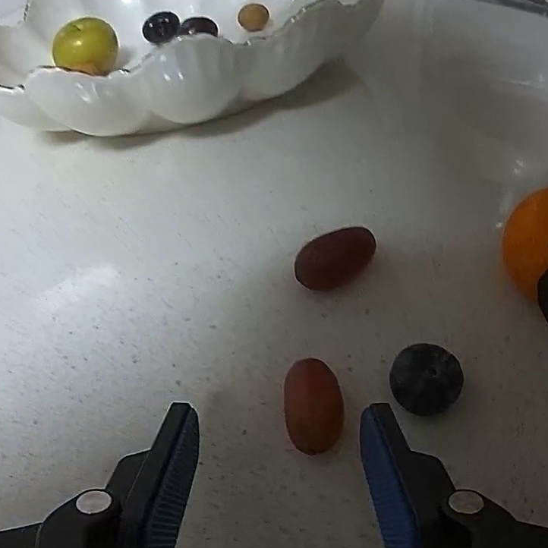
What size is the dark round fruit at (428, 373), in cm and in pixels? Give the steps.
Actual span: about 2.2 cm
Endpoints: (409, 413), (442, 347)
Span in the image = sqrt((442 - 409)^2 + (413 - 347)^2) = 74 px
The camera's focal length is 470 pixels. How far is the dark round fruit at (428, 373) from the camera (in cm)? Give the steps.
Distance from the camera = focal length * actual span / span in the image = 470 * 2.2 / 74 = 14.0 cm
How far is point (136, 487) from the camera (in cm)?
8.1
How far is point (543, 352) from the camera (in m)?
0.14
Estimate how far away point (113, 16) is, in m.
0.33
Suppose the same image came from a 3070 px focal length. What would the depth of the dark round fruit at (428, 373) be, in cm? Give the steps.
Distance from the camera = focal length * actual span / span in the image = 3070 * 2.2 / 74 = 91.3 cm
